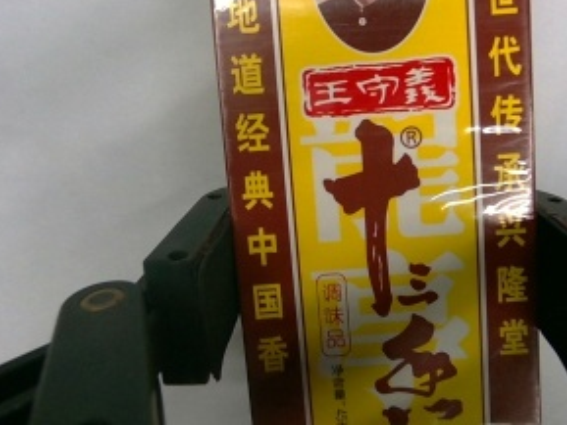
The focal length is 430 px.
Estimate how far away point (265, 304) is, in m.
0.07
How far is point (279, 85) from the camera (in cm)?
7.2
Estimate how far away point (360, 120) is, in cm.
7.2
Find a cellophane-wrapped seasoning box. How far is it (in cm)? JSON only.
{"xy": [371, 44], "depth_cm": 7.0}
